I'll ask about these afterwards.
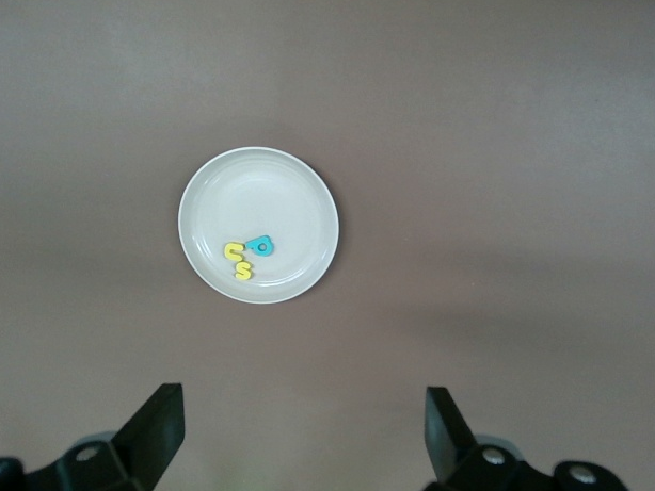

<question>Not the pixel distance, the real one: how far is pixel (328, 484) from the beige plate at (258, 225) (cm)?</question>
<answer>41.2 cm</answer>
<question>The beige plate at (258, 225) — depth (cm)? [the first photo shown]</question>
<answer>53.2 cm</answer>
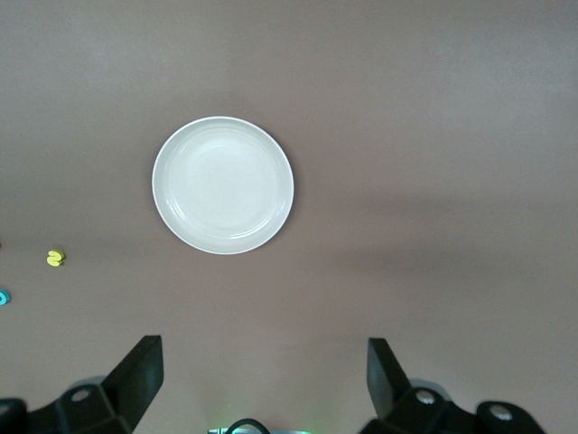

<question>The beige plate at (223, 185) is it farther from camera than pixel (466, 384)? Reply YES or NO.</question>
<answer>NO</answer>
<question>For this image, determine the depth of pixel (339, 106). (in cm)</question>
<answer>48.9 cm</answer>
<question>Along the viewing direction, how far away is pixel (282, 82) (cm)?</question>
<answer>47.9 cm</answer>
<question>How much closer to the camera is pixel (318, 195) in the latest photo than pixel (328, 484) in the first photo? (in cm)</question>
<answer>10.1 cm</answer>
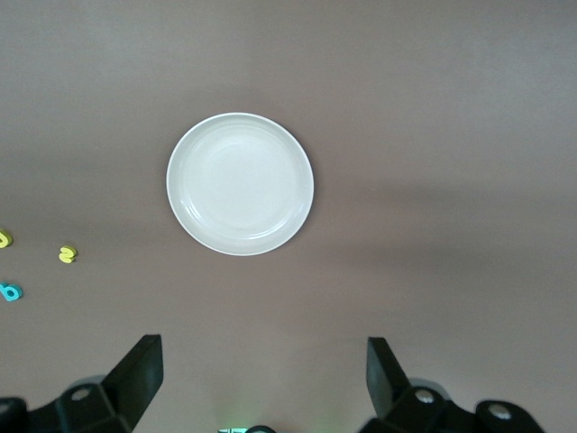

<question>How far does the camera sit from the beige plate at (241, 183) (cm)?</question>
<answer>49.3 cm</answer>
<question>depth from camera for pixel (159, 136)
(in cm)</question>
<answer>47.8 cm</answer>
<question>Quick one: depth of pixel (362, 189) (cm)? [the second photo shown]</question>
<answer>52.4 cm</answer>
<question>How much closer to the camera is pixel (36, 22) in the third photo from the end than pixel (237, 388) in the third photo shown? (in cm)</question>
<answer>11.5 cm</answer>
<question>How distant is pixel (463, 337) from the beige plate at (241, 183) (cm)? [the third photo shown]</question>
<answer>43.6 cm</answer>
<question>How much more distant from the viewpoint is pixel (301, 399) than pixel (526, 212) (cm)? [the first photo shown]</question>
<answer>7.9 cm</answer>
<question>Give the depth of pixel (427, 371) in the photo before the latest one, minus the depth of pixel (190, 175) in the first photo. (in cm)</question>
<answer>8.6 cm</answer>
